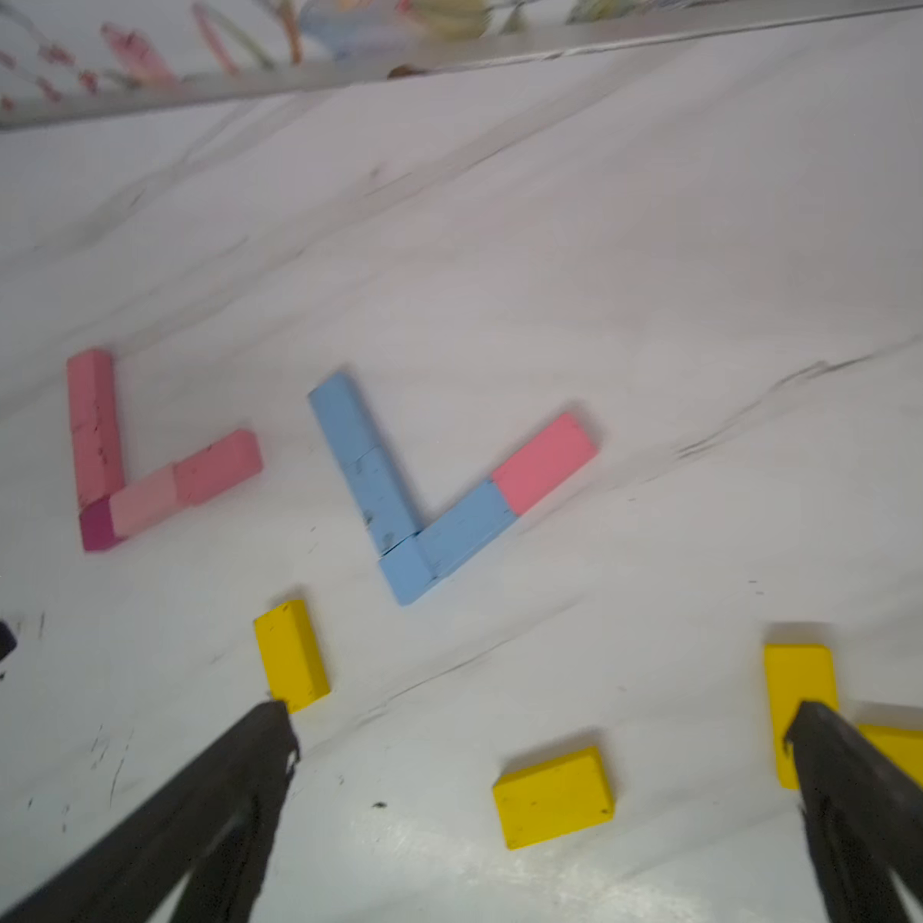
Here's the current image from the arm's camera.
Is the magenta square located at (95, 531) leftwards compared to the claw? Answer yes or no.
yes

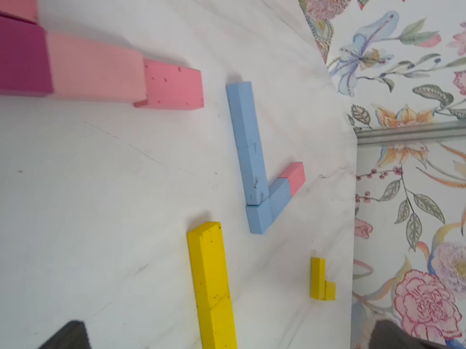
Is the magenta block leftwards compared to the claw? Answer yes or no.
yes

